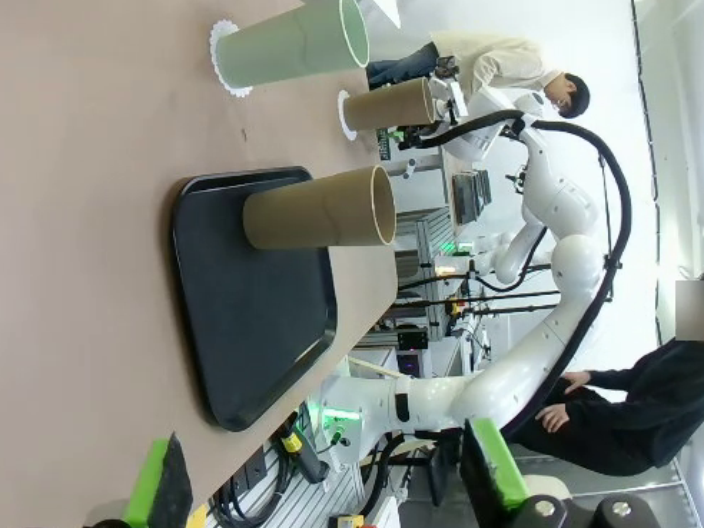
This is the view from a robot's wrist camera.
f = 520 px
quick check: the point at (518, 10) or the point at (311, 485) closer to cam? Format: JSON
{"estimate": "point at (311, 485)"}
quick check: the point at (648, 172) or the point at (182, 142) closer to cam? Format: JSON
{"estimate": "point at (182, 142)"}
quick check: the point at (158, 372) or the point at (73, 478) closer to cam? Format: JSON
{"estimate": "point at (73, 478)"}
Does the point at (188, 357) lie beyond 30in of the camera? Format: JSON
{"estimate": false}
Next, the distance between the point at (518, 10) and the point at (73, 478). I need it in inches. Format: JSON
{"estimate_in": 137.8}
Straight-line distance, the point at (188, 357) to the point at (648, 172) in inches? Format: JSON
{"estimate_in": 139.1}
